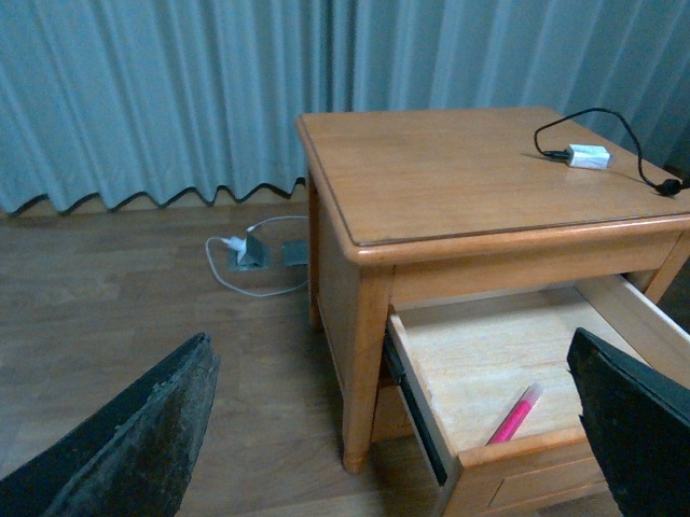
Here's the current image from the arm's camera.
Checking: how far is the spot at [341, 94] from my camera right now, in cm?
=> about 137.6 centimetres
Locate the drawer and estimate the distance from the camera (cm).
=> [474, 357], 58.4 centimetres
Tell me the distance between the camera and the spot at [350, 480]. [cm]
=> about 75.6 centimetres
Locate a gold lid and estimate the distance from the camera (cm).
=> not in frame
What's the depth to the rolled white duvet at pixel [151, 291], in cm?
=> not in view
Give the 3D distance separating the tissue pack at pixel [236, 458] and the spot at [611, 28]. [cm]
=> not found
Now find how far the spot at [194, 35] is from the pink marker at pixel [514, 414]. [cm]
=> about 124.8 centimetres
